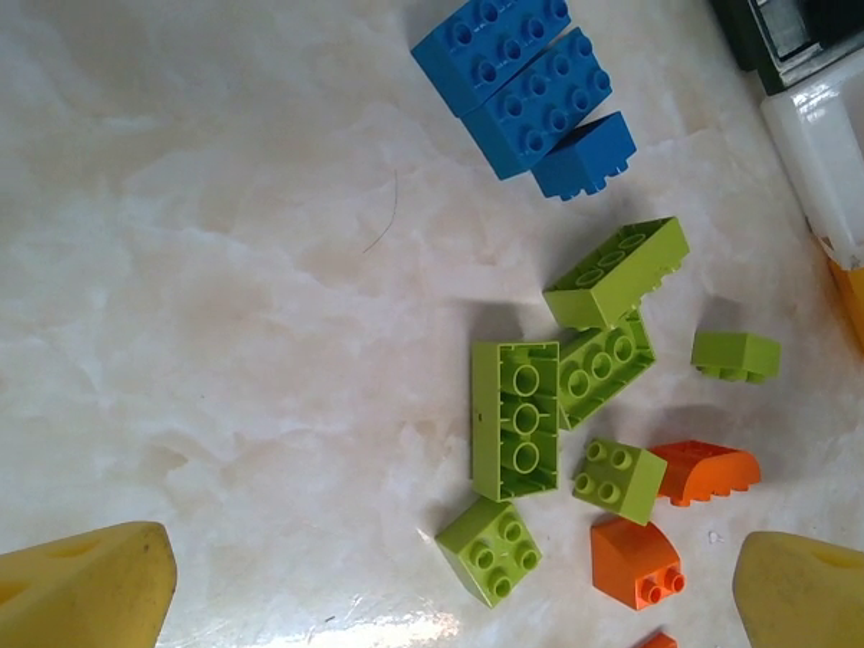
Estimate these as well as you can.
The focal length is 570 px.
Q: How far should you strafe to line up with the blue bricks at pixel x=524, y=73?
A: Should be 27 millimetres right.
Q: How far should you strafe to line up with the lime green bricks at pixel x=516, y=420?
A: Should be 26 millimetres right.
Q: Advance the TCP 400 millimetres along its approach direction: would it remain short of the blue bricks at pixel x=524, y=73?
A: no
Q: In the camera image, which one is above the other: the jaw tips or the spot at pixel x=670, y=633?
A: In the camera image, the jaw tips are above the spot at pixel x=670, y=633.
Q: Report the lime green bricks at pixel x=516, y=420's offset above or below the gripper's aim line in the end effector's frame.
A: For the arm to point straight at the lime green bricks at pixel x=516, y=420, its up/down shift in gripper coordinates is 60 millimetres down.
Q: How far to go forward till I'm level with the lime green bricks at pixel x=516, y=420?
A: 134 millimetres from the fingertips.
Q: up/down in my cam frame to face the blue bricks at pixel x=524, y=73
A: Go up to aim at the blue bricks at pixel x=524, y=73.
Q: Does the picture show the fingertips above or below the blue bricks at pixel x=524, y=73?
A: In the picture, the fingertips are below the blue bricks at pixel x=524, y=73.
